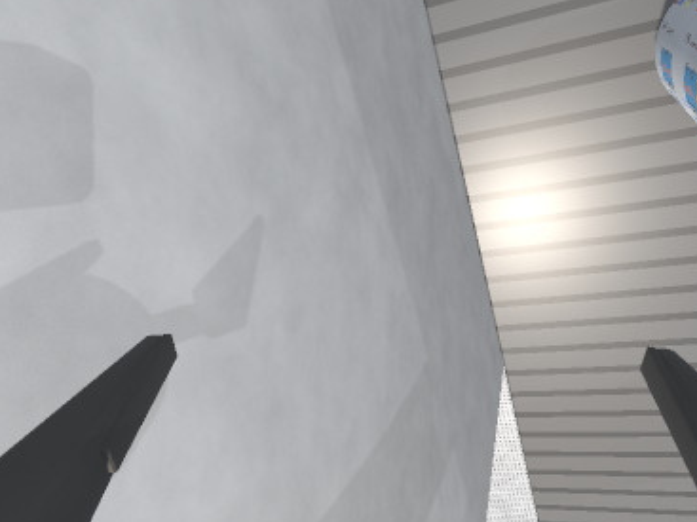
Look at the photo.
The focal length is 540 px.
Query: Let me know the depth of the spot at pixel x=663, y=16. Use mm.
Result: 276 mm.
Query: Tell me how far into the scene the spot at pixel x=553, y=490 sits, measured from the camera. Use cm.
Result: 46.4 cm.
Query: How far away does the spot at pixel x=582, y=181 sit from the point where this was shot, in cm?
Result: 33.2 cm.
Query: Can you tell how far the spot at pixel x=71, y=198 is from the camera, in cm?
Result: 21.4 cm.
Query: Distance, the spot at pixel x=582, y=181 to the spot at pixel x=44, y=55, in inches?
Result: 11.4 in.
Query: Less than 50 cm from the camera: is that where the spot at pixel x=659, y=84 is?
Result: Yes.
